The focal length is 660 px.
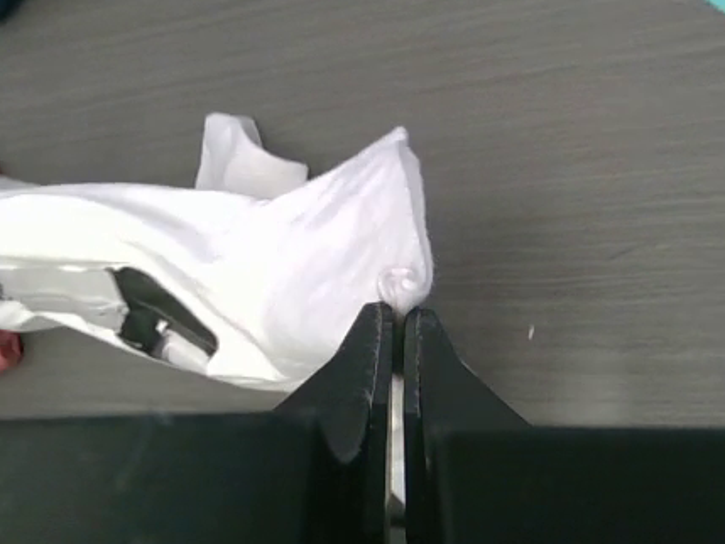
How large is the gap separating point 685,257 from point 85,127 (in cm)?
54.7

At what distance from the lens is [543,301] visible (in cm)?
44.0

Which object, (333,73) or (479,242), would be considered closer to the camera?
(479,242)

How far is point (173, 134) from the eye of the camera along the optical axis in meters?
0.602

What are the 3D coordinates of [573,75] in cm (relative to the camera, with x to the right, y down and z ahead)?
(14.9, -13.9, 45.0)

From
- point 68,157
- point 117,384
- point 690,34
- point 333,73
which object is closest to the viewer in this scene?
point 690,34

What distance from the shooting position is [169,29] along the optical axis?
0.621 m

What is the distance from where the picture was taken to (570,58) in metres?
0.452

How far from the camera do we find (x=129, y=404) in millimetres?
582

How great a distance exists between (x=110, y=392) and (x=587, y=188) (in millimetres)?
431

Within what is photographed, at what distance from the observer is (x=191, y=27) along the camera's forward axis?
0.610 meters

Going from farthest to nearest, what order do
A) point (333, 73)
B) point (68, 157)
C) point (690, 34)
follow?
1. point (68, 157)
2. point (333, 73)
3. point (690, 34)

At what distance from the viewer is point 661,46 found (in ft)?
1.398

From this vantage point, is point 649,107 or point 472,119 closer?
point 649,107

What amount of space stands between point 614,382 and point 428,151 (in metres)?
0.211

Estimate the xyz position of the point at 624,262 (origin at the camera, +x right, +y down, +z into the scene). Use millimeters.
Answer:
(171, -6, 420)

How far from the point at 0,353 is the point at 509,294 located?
0.461 meters

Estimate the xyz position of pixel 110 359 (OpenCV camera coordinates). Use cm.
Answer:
(-21.8, 7.5, 59.7)

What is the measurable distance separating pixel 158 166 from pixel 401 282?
0.504 meters

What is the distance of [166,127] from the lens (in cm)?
60.6

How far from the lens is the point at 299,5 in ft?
1.837

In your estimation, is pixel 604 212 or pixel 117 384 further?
pixel 117 384

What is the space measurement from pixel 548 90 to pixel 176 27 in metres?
0.357
